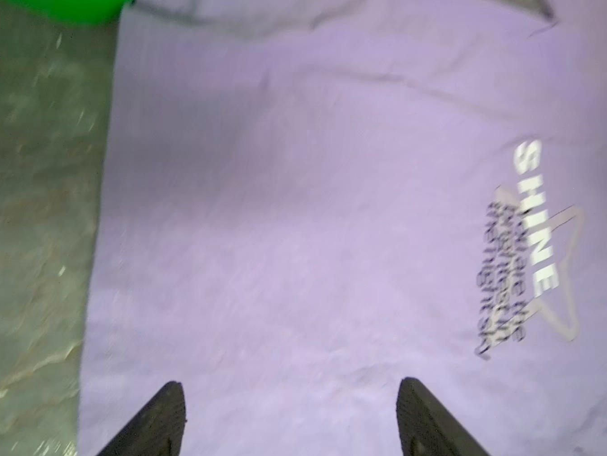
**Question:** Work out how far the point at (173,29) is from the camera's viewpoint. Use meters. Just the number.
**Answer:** 0.186

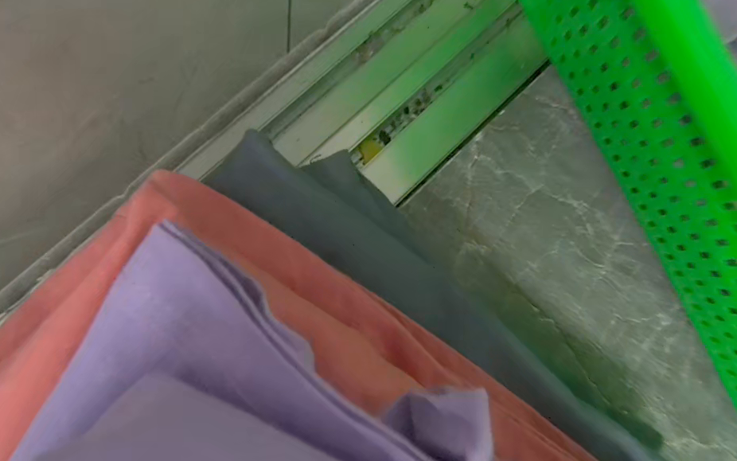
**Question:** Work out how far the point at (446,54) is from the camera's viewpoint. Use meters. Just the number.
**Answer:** 0.256

